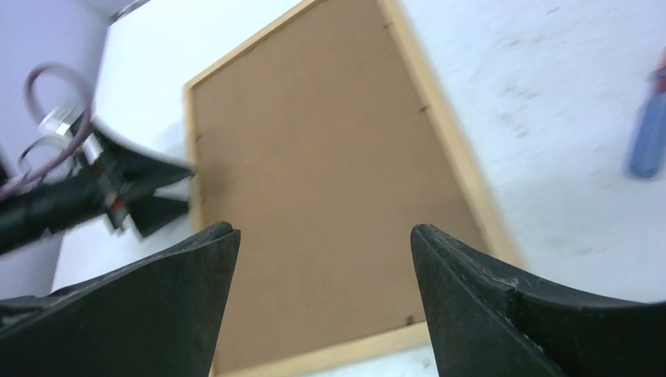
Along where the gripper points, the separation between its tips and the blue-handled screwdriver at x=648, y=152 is 9.3 centimetres.
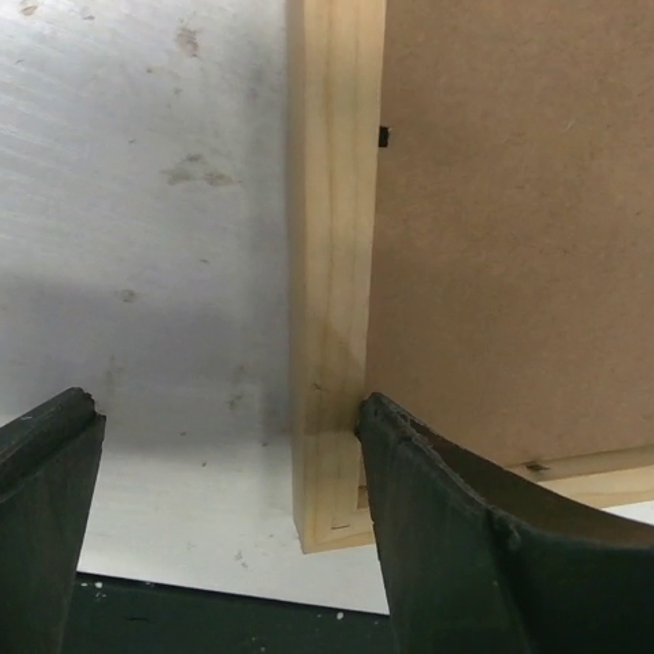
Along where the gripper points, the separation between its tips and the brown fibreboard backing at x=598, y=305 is 2.5 centimetres.
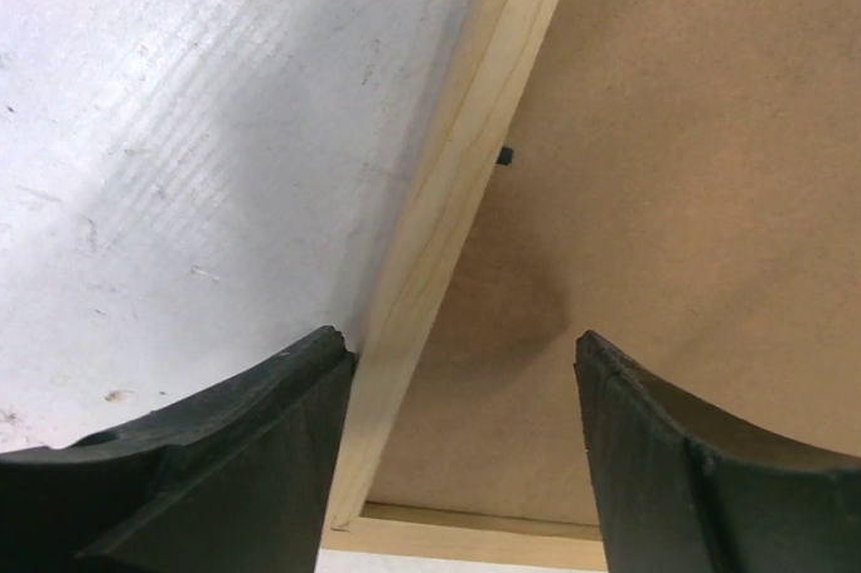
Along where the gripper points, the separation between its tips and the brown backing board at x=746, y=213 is 3.4 centimetres.
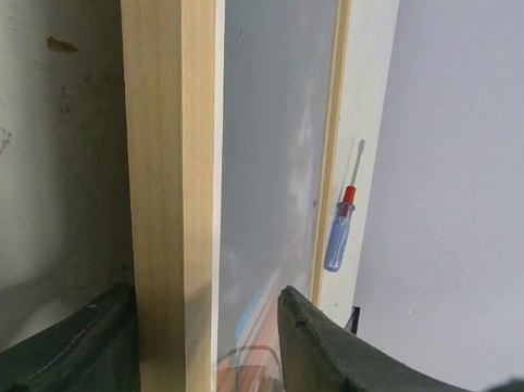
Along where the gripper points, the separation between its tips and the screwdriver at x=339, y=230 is 27.4 centimetres.
